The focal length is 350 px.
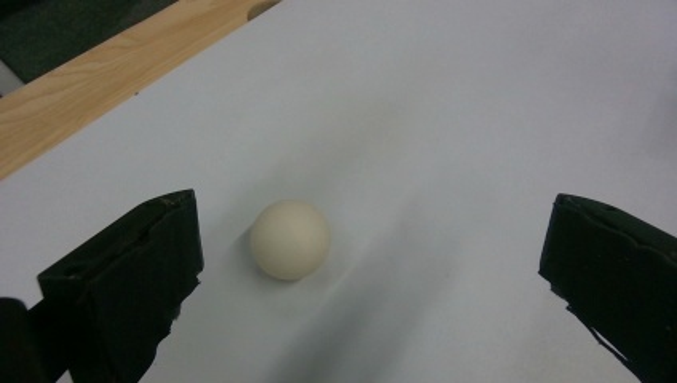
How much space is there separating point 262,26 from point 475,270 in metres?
0.253

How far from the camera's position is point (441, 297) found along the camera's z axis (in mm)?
185

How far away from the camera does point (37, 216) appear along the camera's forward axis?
7.85 inches

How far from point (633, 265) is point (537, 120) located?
0.711 feet

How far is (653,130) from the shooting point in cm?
25.1

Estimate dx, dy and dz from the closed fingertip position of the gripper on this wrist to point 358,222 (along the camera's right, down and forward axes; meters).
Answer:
(0.002, 0.011, 0.091)

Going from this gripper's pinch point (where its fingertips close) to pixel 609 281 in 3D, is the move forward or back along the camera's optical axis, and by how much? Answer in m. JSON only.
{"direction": "back", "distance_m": 0.044}

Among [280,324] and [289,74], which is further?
[289,74]

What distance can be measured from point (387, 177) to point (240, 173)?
0.305 feet

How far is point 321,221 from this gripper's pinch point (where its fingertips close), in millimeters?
61

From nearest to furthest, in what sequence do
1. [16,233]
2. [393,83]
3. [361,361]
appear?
[361,361] < [16,233] < [393,83]

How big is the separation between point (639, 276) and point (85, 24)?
5.541 ft

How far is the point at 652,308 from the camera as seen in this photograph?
62mm

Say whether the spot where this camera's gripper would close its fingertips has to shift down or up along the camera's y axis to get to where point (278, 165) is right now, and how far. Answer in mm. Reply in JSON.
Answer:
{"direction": "up", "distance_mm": 25}

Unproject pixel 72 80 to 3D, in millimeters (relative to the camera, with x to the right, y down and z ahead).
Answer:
(-218, -92, 282)

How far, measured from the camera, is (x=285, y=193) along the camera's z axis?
21.3 cm

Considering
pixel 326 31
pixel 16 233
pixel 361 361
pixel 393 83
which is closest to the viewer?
pixel 361 361

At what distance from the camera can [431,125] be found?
9.64 inches

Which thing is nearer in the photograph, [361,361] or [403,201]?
[361,361]

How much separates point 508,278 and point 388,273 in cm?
6.7

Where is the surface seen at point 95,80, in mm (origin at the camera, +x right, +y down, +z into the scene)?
(-200, -92, 283)

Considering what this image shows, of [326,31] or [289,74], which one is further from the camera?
[326,31]

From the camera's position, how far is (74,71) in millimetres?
287

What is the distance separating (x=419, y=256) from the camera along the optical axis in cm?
19.6

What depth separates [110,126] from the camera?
0.234 m

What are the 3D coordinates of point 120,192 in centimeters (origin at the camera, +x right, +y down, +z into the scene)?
(-13.2, 0.0, 20.9)

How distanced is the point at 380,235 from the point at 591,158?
0.160 m
